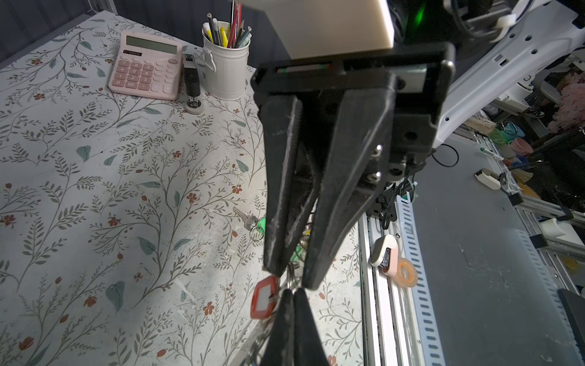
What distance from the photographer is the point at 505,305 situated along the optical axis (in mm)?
419

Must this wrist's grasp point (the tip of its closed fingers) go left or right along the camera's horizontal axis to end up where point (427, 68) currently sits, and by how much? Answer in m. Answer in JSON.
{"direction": "right", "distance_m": 0.059}

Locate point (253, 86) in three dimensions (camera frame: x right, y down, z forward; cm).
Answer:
(-2.3, -5.3, 12.1)

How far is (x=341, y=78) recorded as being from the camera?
0.094 m

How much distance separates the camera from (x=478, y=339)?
367mm

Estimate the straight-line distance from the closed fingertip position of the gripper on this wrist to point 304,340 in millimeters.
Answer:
29

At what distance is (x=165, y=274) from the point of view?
28.5cm

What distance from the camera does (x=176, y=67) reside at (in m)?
0.459

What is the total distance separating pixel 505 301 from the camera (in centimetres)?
42.2

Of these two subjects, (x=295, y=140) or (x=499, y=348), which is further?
(x=499, y=348)

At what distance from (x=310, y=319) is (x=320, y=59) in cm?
11.1

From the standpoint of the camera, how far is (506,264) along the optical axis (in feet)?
1.567

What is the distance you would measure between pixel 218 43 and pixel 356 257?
0.464 meters

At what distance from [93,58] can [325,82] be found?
1.944 ft

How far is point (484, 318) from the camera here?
390 mm

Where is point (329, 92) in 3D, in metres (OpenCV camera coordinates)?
(0.017, -0.040, 0.096)

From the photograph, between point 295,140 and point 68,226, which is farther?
point 68,226

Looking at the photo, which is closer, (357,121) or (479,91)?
(357,121)

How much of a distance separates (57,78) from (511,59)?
2.465 ft

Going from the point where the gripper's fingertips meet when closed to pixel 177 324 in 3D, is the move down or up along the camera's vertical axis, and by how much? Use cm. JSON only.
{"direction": "down", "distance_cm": 11.8}

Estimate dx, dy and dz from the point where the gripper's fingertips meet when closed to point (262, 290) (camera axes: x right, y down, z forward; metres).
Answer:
(-0.015, 0.003, 0.016)

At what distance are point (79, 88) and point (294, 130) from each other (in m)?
0.521

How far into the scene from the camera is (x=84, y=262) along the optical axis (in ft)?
0.877

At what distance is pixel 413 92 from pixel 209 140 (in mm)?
394

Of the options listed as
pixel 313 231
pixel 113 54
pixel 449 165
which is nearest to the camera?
pixel 313 231

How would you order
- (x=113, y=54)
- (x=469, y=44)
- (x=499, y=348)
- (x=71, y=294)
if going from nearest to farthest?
1. (x=469, y=44)
2. (x=71, y=294)
3. (x=499, y=348)
4. (x=113, y=54)

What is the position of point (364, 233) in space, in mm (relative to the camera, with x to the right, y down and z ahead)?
(145, 95, 413)
